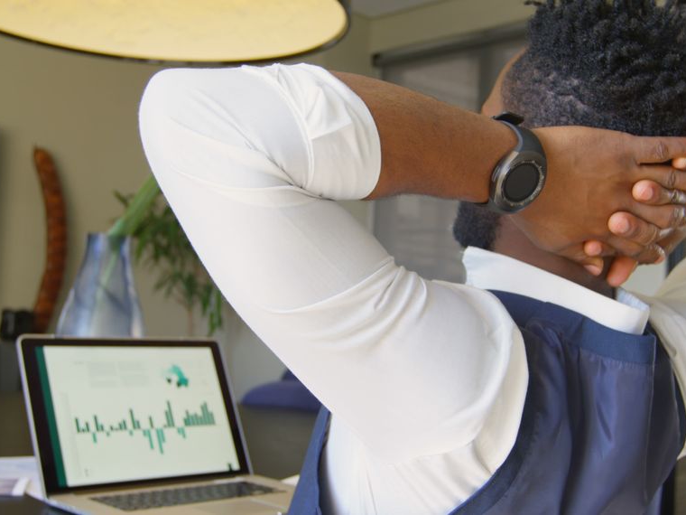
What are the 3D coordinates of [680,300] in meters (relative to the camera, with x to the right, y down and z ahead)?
(0.40, 0.05, 1.01)

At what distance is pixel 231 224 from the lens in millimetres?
536

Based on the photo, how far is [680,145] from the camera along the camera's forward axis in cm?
72

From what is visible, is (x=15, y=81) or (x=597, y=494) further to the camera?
(x=15, y=81)

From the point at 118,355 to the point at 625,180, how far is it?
2.58 ft

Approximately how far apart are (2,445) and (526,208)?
108cm

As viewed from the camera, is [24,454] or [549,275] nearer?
[549,275]

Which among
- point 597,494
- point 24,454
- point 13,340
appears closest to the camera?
point 597,494

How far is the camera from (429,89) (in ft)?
18.8

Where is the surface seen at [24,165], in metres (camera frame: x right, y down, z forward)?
(-1.75, -0.50, 4.88)

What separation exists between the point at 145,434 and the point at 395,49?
503 cm

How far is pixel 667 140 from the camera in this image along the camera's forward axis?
0.72 m

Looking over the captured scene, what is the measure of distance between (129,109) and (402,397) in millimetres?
4999

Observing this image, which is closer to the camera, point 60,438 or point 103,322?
point 60,438

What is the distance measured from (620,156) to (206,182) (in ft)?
1.14

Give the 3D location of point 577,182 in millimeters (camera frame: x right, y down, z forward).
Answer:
(187, -60, 690)

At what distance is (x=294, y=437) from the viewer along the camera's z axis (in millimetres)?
1716

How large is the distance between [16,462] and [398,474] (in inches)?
31.5

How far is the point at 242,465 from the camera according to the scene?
4.10ft

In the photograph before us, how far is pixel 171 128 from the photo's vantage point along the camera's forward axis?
55 cm

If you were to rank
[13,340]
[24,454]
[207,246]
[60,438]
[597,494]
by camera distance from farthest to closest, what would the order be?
1. [13,340]
2. [24,454]
3. [60,438]
4. [597,494]
5. [207,246]

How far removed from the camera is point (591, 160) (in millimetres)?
685

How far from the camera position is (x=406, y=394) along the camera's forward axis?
573 millimetres
